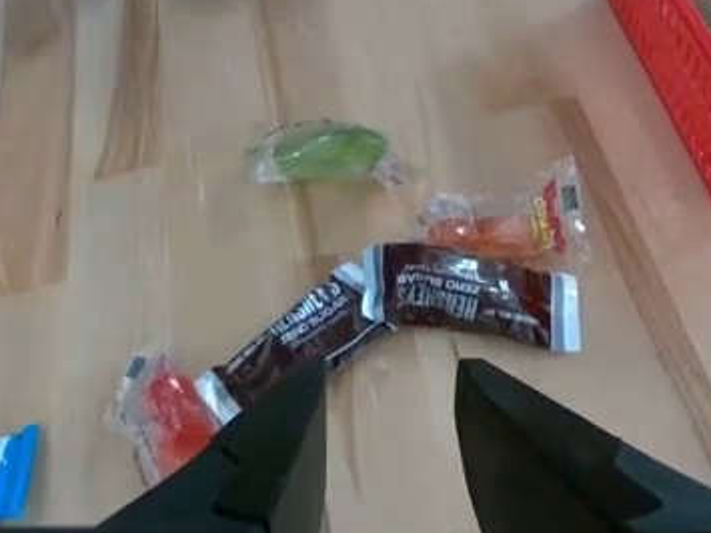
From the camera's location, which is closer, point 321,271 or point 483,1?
point 321,271

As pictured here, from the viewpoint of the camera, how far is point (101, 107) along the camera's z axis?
30.6 centimetres

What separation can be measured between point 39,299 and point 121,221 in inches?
1.77

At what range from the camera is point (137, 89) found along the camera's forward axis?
1.010 feet

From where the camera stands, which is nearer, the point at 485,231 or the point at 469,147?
the point at 485,231

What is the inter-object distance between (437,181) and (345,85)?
0.221 ft

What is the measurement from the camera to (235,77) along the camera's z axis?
0.302 metres

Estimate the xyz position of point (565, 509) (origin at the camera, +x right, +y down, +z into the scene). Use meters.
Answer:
(0.022, 0.026, 0.069)

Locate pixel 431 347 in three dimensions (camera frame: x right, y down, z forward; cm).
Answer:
(2.6, 2.8, 22.4)

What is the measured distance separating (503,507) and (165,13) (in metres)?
0.316

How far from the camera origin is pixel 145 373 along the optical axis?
22.2cm

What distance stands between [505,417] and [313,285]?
16.3 cm

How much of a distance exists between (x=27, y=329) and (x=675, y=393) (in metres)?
0.235

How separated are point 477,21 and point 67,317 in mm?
217

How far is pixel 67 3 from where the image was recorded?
0.349 meters

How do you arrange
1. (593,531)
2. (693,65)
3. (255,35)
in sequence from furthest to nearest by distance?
(255,35)
(693,65)
(593,531)

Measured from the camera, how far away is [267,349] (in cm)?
21.8

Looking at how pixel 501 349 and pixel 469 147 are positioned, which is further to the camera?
pixel 469 147

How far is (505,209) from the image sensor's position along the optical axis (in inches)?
8.93

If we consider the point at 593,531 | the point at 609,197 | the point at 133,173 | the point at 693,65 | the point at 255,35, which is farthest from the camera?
the point at 255,35

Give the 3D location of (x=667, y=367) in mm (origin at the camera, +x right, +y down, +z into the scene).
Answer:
(101, 33, 209)

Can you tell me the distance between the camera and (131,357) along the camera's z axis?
23.9 centimetres

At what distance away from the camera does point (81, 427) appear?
229 mm
